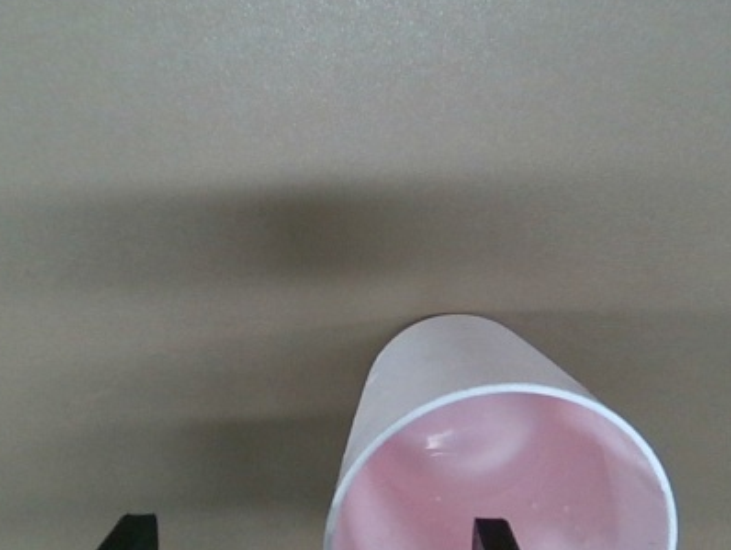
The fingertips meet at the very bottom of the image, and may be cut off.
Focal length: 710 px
Q1. What's the range from the camera to the pink cup at pixel (575, 501)? Round it.
A1. 8 inches

Q2. distance left right from fingers to the pink cup at pixel (575, 501)? Round it.
A2. right by 3 inches

